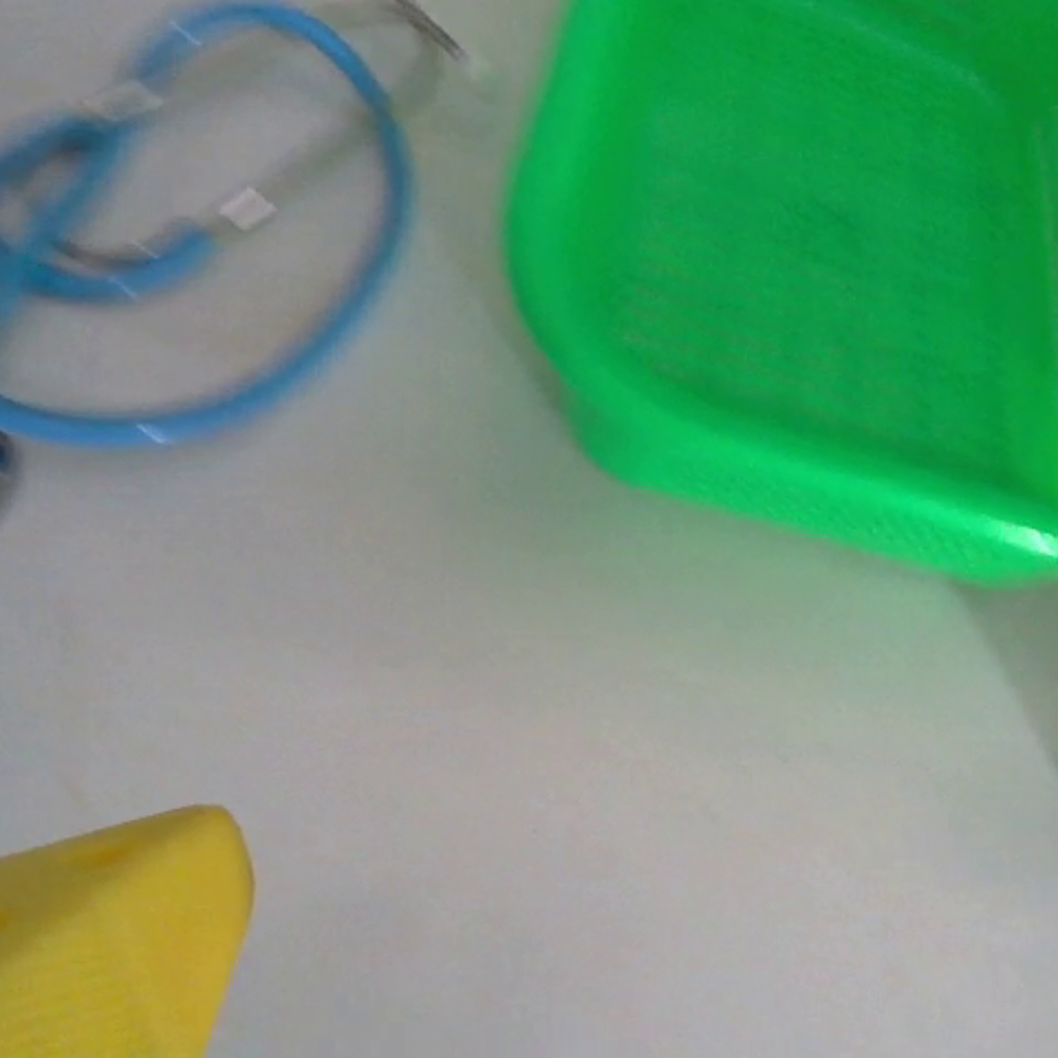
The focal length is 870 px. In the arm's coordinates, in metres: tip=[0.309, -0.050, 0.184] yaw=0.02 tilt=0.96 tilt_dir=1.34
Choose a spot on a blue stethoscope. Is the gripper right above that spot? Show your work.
Blue stethoscope: at (168, 263)
Where the gripper would land: (467, 918)
Error right in the image ≈ -0.116 m
Error up in the image ≈ 0.195 m
Image right, in the arm's axes = (cos(yaw), sin(yaw)) = (cos(0.02), sin(0.02)) = (1.000, 0.020)
Image up, in the arm's axes = (-sin(yaw), cos(yaw)) = (-0.020, 1.000)
Move = error right × image right + error up × image up = -0.116 × (1.000, 0.020) + 0.195 × (-0.020, 1.000) = (-0.120, 0.193) m
Goal = tip + move = (0.309, -0.050) + (-0.120, 0.193) = (0.189, 0.143) m
Distance to move = √((-0.120)² + 0.193²) = 0.227 m
Lined up (within 0.02 m)? 0.227 ≥ 0.02, so no
